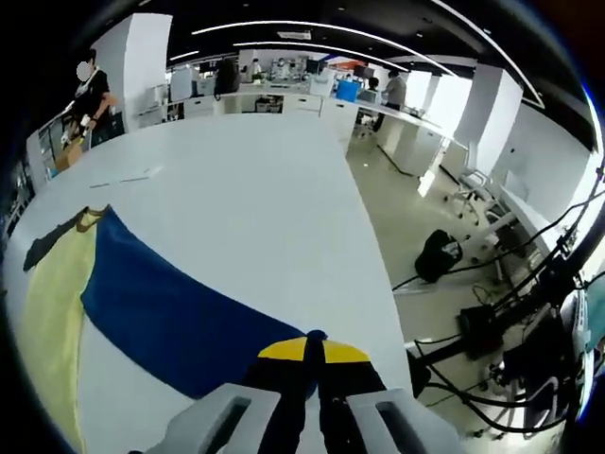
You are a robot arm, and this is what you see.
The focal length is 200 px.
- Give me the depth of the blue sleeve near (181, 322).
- 14.9 cm.
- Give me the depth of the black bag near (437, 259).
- 109.6 cm.
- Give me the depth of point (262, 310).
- 19.1 cm.
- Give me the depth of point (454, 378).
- 78.1 cm.
